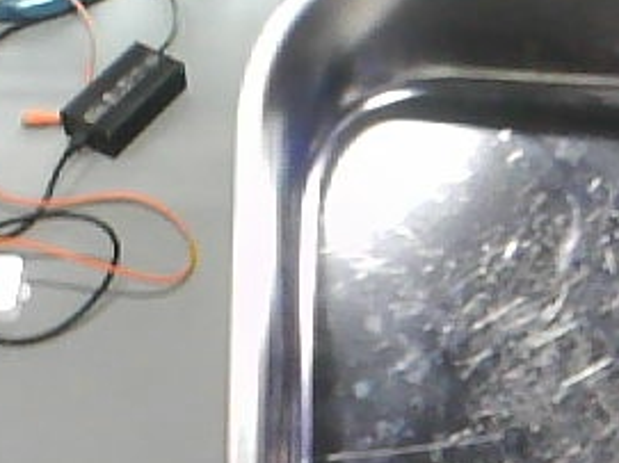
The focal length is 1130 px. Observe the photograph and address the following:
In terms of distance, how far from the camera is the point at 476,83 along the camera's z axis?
0.190m

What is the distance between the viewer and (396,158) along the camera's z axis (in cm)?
18.6

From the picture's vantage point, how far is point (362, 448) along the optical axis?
0.168m

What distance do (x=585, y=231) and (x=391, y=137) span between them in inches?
1.43

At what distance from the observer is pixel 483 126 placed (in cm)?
19.0

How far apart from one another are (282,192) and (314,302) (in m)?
0.019

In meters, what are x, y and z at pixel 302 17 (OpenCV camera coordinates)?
(-0.001, -0.032, 0.169)

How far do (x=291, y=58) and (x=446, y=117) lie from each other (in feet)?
0.097

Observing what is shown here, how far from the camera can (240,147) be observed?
0.549ft

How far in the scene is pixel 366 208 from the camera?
0.611 ft

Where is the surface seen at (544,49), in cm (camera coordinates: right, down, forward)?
(3.9, -3.0, 19.2)

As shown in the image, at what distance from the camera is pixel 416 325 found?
0.580 feet

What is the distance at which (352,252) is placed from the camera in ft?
0.605

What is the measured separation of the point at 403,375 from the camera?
0.172m

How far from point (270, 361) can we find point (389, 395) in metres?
0.027

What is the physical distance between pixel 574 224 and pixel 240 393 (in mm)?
80

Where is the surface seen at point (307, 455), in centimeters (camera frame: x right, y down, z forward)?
(0.0, 3.5, 17.4)
